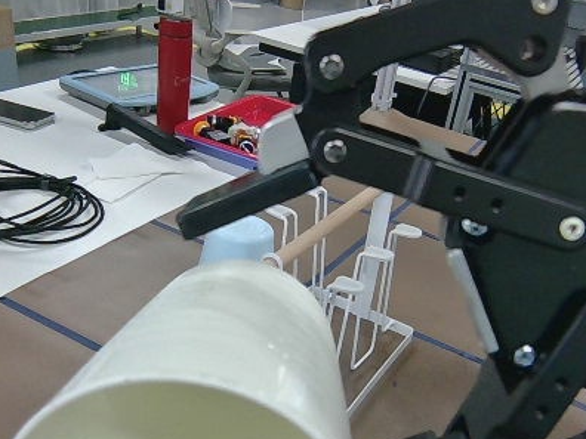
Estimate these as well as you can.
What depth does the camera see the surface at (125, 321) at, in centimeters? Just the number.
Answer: 71.5
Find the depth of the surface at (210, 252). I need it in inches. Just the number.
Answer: 23.2
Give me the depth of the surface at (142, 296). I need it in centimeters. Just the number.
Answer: 75.6
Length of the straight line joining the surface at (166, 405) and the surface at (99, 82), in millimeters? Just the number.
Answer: 1414
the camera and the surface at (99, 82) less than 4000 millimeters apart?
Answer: yes
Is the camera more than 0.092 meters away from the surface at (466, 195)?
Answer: yes
